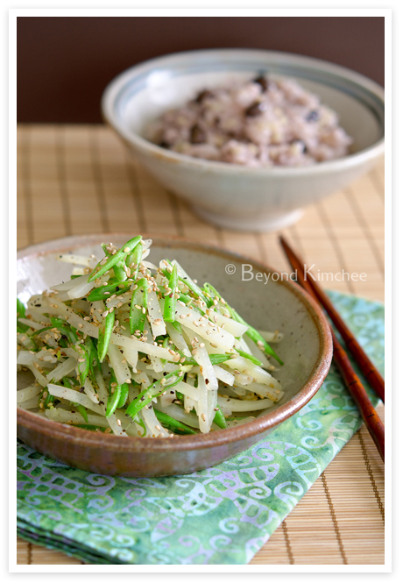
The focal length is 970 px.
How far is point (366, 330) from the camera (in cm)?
57.0
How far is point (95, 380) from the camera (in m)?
0.456
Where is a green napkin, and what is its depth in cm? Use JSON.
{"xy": [204, 494], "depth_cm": 44.2}
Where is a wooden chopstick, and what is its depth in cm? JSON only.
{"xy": [344, 363], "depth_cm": 52.2}
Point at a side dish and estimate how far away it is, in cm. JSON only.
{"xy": [140, 349], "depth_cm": 44.8}
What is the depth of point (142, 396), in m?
0.443
